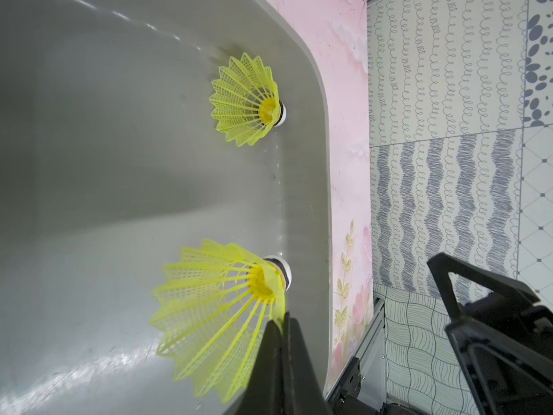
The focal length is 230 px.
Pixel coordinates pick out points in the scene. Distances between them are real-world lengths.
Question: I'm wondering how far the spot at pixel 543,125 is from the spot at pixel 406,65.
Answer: 0.276 meters

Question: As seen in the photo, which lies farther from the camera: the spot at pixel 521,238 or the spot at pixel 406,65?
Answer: the spot at pixel 406,65

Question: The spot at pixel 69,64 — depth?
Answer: 0.129 meters

